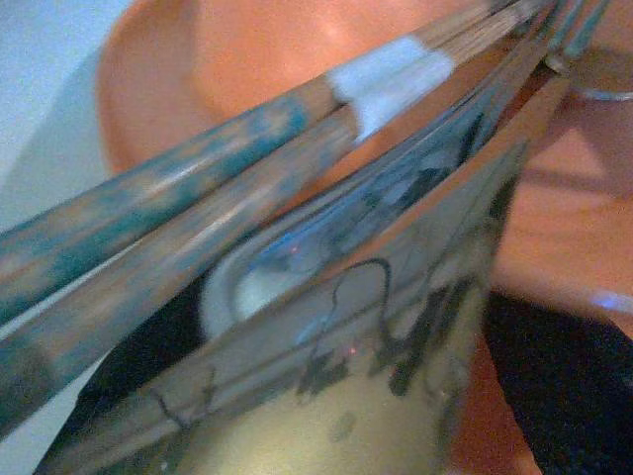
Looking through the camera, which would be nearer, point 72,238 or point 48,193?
point 72,238

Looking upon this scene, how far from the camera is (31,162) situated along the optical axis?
0.15 m

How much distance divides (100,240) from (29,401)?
0.02 meters

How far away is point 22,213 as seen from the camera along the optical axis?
0.14 metres

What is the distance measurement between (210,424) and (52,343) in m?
0.02

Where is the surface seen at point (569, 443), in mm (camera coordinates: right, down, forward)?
(37, 31, 60)

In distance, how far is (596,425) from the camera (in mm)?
57

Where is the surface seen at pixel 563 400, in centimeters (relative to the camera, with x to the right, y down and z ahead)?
(3.8, 2.5, 6.2)

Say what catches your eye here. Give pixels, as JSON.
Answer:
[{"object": "orange bowl", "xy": [277, 59]}]

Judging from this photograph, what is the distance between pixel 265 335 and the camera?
2.23 inches

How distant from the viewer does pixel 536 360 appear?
0.217ft

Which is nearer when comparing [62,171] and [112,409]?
[112,409]

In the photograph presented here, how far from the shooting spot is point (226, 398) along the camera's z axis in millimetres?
53

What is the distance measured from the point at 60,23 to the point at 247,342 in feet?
0.66

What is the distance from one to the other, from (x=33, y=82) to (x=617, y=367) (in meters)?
0.21

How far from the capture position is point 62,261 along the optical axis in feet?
0.17

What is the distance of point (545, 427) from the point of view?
6.4cm
